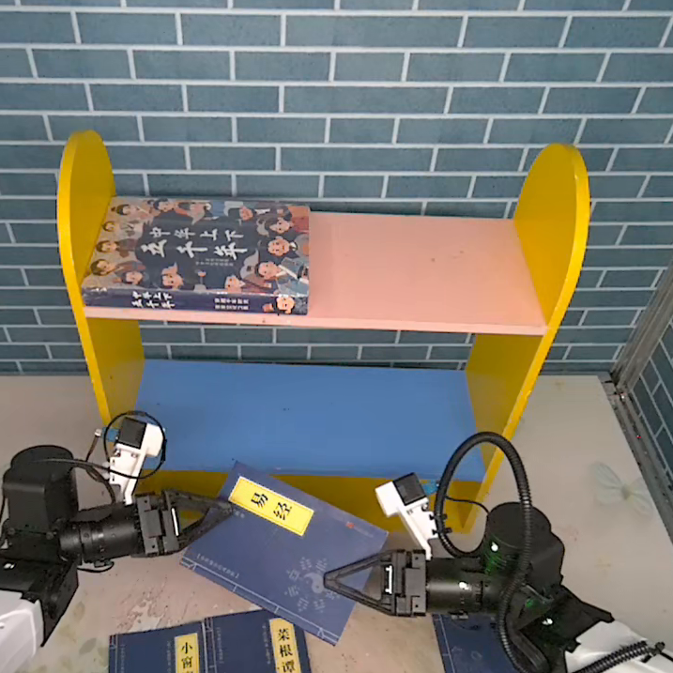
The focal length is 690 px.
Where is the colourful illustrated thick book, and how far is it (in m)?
(143, 255), 0.757 m
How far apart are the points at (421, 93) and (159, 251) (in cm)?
42.5
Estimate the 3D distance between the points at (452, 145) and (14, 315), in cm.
75.7
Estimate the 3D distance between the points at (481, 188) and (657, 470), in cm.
57.3
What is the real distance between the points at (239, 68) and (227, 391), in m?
0.44
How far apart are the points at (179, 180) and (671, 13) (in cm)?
65.2
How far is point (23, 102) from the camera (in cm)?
91.3
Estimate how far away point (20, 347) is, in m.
1.25
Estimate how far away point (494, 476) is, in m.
0.92
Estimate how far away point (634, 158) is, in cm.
97.3
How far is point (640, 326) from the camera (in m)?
1.20
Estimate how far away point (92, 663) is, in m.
0.91
